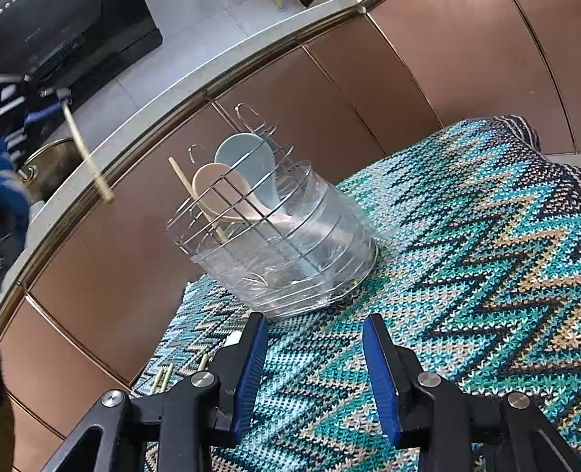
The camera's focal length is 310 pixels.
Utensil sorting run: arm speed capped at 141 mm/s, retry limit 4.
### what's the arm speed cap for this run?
The arm speed is capped at 141 mm/s.

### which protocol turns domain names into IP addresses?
DNS

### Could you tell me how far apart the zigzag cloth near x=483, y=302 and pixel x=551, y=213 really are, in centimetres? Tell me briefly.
7.7 centimetres

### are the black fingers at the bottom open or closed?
open

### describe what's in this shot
Black gripper fingers point at a teal, black and white zigzag cloth with a basket of utensils on it, some pale sticks lie at the lower left, and another arm holds a stick at the left edge.

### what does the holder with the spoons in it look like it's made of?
It looks like metal wire with a clear plastic lining.

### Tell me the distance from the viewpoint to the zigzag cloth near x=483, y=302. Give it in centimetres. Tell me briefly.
Estimated at 14.4 centimetres.

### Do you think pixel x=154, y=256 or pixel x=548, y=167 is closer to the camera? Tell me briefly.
That's pixel x=548, y=167.

